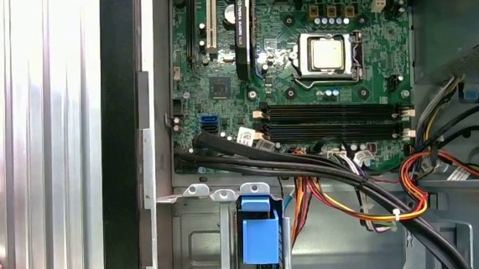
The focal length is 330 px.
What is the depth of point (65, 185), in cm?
34.4
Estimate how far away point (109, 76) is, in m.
0.17
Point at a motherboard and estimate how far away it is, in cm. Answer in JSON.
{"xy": [288, 64], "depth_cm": 33.7}
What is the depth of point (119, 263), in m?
0.17
